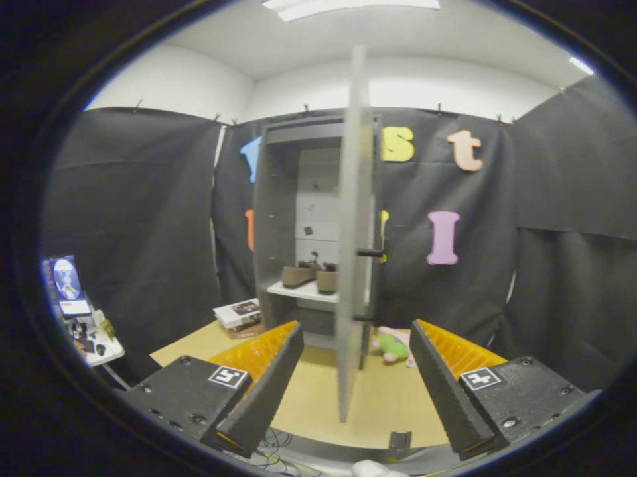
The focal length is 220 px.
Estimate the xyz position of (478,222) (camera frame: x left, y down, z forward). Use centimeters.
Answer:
(-78.1, -10.0, 86.6)

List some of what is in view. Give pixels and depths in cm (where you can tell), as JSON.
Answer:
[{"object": "shoe cabinet door", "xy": [353, 232]}, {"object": "bench", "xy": [383, 404], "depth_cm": 43.7}]

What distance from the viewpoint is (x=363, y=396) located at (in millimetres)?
493

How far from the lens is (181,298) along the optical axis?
45.45 inches

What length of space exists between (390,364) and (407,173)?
99.8cm

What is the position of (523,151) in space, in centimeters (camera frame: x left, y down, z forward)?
(-100.1, -54.7, 64.0)

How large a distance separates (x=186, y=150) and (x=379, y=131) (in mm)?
1249

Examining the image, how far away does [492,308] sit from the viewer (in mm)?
853

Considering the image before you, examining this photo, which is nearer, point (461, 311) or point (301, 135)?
point (301, 135)

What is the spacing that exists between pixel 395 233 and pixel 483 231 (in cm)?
46.7

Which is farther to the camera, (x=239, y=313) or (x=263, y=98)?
(x=263, y=98)

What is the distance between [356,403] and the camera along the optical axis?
0.461m

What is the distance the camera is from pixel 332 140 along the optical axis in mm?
624

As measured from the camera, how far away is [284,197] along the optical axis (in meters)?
0.840

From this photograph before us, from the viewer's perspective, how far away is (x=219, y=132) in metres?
1.273

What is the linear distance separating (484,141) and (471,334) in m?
1.270

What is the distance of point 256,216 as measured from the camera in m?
0.673
